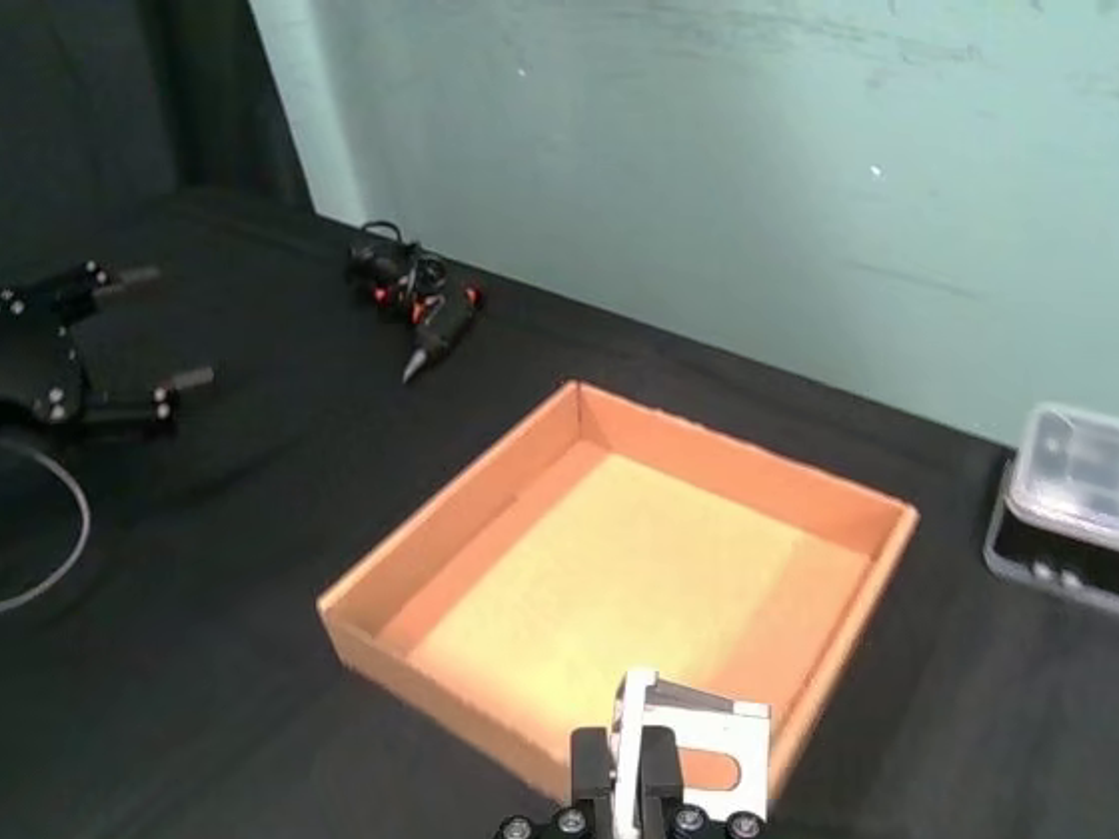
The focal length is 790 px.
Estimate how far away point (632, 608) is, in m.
0.385
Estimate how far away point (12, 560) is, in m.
0.422
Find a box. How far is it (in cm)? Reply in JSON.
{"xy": [618, 538], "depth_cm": 42.1}
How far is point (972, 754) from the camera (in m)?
0.326
